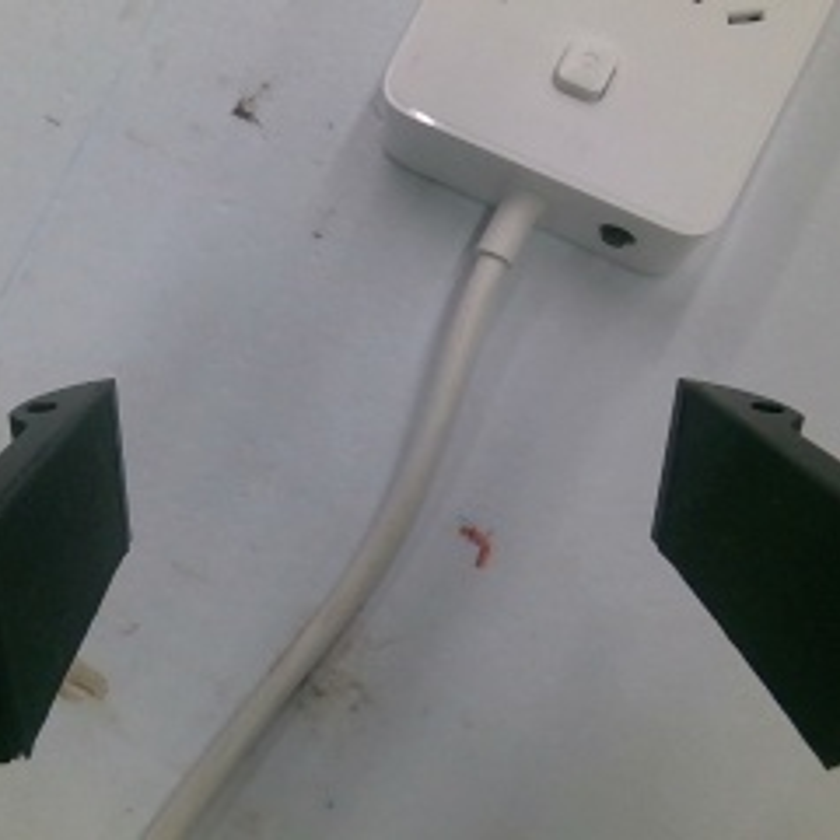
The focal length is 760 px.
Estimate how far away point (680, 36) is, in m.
0.175
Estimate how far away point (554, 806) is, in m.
0.185
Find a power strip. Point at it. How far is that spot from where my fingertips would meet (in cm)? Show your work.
Where the fingertips would meet: pixel (393, 433), depth ≈ 11.2 cm
Power strip: pixel (596, 103), depth ≈ 17.4 cm
Forward = object depth - fingertip depth = 17.4 - 11.2 = 6.2 cm
Right of the fingertips ≈ 5.3 cm
Down from the fingertips ≈ -7.5 cm
Straight-line distance = √(forward² + right² + down²) = √(6.2² + 5.3² + (-7.5)²) = 11.1 cm
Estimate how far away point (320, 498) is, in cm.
20.1
